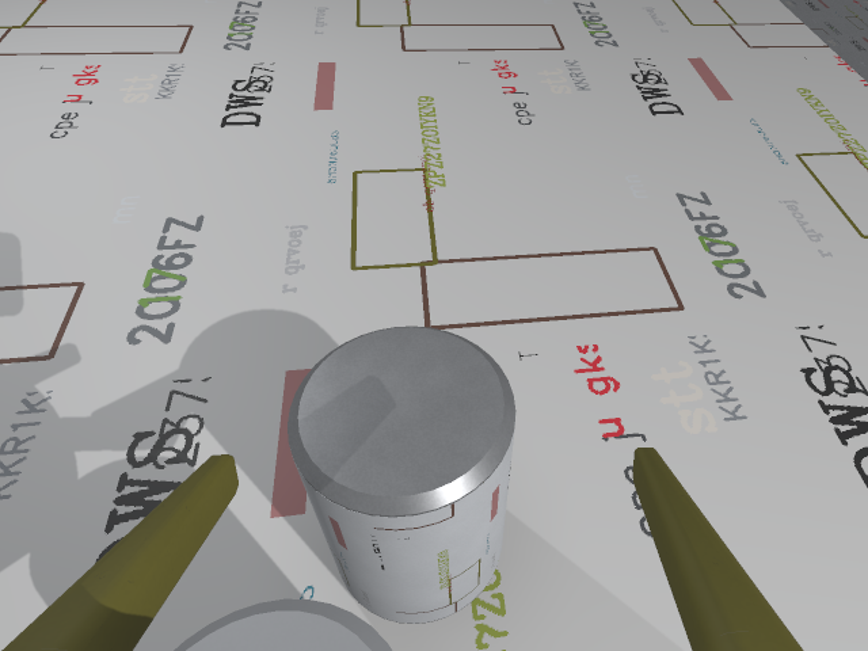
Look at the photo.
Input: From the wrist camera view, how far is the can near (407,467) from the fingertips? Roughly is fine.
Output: Roughly 75 millimeters.
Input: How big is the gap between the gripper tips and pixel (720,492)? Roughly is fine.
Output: Roughly 233 millimeters.
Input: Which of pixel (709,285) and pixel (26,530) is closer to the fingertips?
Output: Pixel (26,530).
